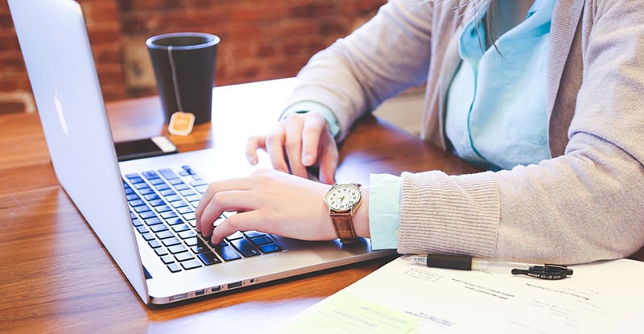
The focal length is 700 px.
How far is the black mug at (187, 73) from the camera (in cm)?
125.2
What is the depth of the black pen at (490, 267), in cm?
75.5
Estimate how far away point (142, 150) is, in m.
1.156
